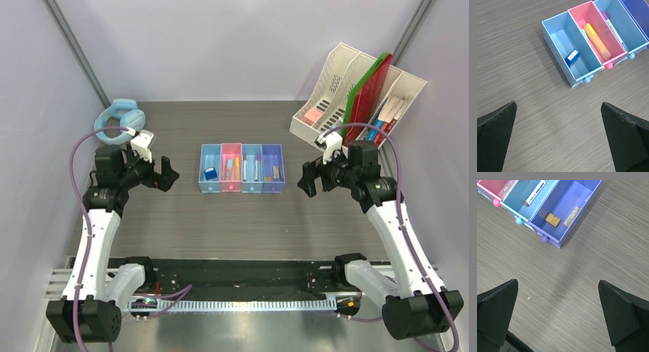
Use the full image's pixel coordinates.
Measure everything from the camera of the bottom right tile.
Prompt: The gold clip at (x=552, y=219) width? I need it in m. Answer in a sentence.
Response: The breadth of the gold clip at (x=552, y=219) is about 0.022 metres.

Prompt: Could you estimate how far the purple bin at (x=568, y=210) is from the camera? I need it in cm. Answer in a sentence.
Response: The distance from the camera to the purple bin at (x=568, y=210) is 35.1 centimetres.

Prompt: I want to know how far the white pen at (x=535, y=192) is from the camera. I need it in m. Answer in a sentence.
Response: The range from the camera to the white pen at (x=535, y=192) is 0.355 metres.

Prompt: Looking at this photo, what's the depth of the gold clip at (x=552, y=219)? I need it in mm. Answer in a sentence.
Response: The depth of the gold clip at (x=552, y=219) is 338 millimetres.

